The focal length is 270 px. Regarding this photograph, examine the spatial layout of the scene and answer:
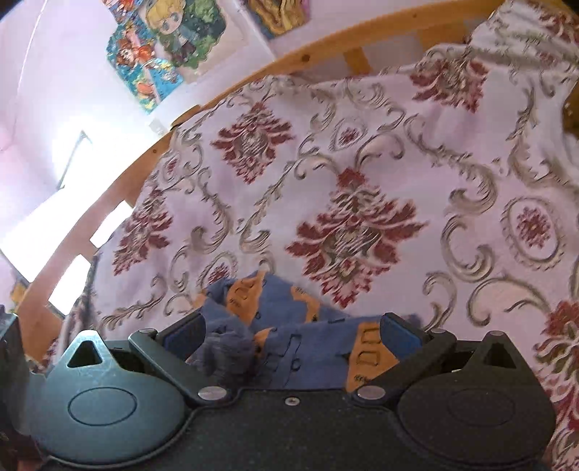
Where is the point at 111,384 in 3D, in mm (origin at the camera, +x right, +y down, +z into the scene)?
(-45, 33, 50)

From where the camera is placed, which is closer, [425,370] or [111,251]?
[425,370]

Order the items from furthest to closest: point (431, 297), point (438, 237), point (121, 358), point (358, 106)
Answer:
point (358, 106), point (438, 237), point (431, 297), point (121, 358)

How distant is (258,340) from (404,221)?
0.195m

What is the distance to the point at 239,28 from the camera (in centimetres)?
54.7

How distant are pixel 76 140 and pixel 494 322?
1713 mm

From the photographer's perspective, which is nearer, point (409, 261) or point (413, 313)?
point (413, 313)

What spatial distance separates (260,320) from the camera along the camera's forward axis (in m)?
0.292

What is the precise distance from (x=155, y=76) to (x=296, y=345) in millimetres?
960

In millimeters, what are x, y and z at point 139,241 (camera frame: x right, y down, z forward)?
(-280, -16, 437)

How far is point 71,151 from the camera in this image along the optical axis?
110.5 cm

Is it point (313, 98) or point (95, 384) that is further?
point (313, 98)

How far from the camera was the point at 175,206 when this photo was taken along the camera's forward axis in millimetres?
458

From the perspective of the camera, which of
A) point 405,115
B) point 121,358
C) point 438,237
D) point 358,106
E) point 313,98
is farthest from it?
point 313,98

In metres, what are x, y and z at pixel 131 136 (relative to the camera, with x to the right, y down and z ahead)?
(-0.685, -0.485, 0.931)

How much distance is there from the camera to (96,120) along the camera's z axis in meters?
0.900

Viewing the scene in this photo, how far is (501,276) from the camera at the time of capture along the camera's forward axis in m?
0.174

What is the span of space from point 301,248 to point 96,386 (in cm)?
29.7

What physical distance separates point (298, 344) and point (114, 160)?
1.334 metres

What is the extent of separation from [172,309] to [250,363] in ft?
0.665

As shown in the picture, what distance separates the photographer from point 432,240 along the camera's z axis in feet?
0.777

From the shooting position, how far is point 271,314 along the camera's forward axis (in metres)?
0.287

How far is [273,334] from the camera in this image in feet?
0.793
